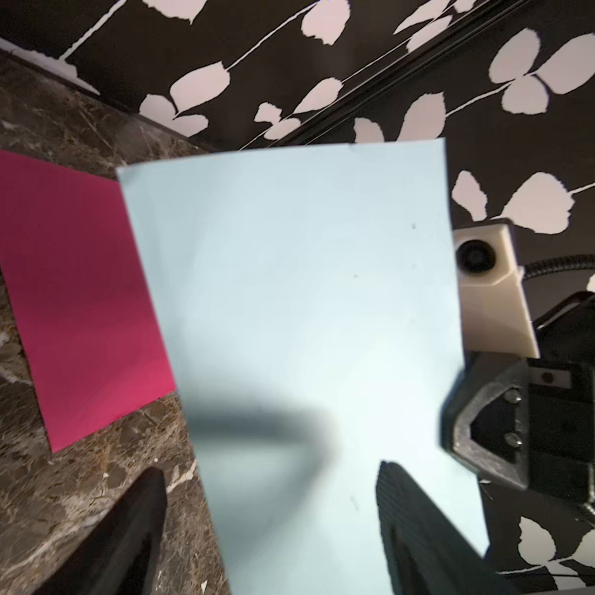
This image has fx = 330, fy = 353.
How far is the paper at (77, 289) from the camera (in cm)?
25.5
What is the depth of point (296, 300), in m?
0.094
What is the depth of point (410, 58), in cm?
64.0
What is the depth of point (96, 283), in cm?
28.4
